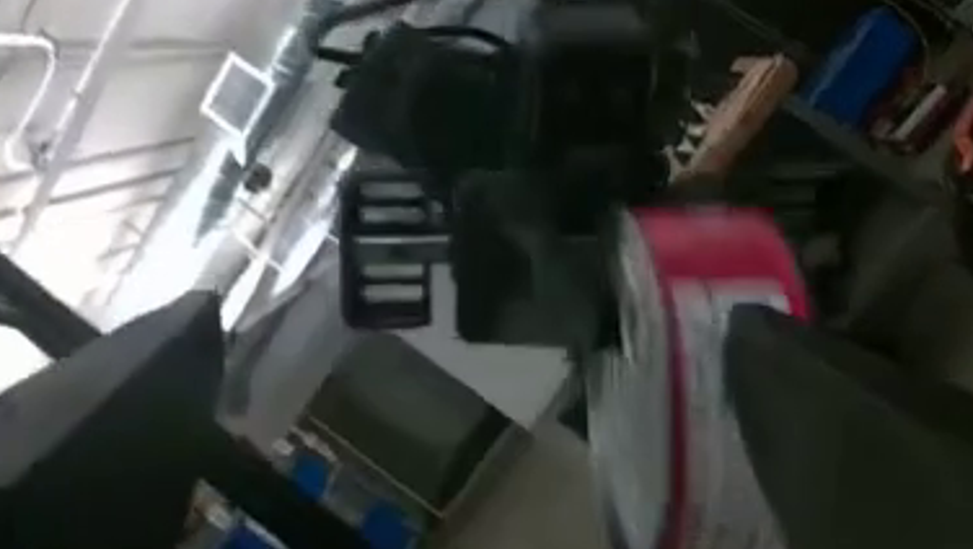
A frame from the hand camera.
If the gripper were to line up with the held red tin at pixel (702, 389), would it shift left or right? Right.
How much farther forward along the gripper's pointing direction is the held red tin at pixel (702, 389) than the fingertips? 46 mm.
